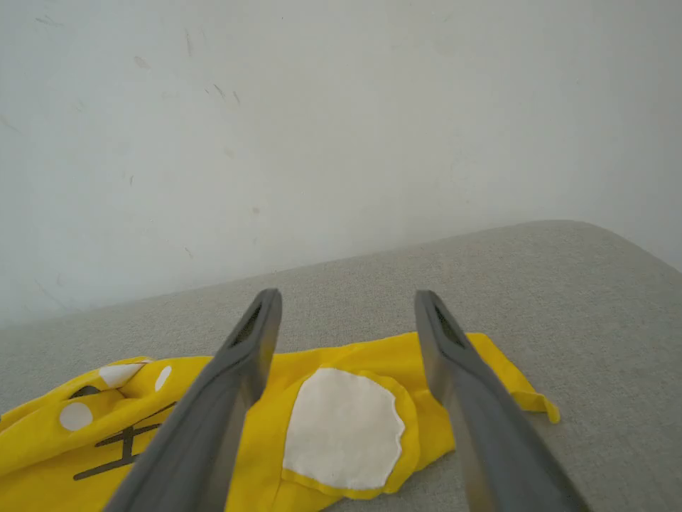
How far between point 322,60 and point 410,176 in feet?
0.624

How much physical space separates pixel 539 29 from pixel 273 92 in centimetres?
33.3

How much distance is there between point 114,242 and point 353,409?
1.632 feet

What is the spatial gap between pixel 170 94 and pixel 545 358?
485mm

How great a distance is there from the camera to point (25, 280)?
1.861 ft

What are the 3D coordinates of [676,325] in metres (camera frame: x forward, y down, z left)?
(0.252, 0.052, -0.253)

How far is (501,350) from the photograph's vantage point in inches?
10.14

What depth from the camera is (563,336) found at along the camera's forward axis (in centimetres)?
25.9

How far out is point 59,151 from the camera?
0.462 meters

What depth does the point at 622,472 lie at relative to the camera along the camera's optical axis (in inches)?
6.91

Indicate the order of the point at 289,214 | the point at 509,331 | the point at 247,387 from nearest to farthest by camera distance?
the point at 247,387, the point at 509,331, the point at 289,214

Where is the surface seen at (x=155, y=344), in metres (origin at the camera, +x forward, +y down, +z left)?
(0.341, 0.086, 0.180)

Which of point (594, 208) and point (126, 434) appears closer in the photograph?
point (126, 434)

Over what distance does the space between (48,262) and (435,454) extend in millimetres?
635

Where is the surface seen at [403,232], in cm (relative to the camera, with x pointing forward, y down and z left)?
(54.7, -3.6, -9.6)

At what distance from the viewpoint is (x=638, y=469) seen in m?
0.175

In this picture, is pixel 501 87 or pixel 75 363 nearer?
pixel 75 363

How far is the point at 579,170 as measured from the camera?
503mm

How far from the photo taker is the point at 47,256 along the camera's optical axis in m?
0.545

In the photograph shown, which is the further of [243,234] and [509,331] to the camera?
[243,234]

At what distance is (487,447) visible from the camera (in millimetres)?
62

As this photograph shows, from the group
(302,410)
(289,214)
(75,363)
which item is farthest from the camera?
(289,214)

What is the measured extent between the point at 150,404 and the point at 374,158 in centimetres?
38.7
